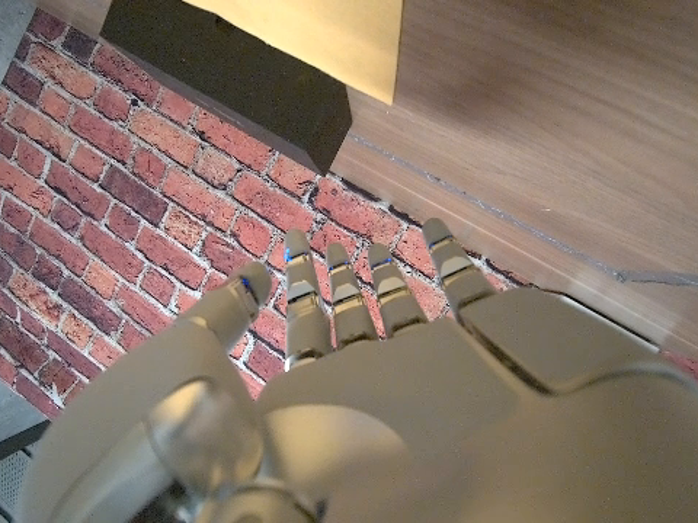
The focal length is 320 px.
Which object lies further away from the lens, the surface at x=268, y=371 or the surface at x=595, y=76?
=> The more distant is the surface at x=268, y=371.
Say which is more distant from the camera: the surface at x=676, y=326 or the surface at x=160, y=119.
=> The surface at x=160, y=119, it's more distant.
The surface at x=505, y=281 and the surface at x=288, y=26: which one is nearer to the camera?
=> Closer: the surface at x=288, y=26
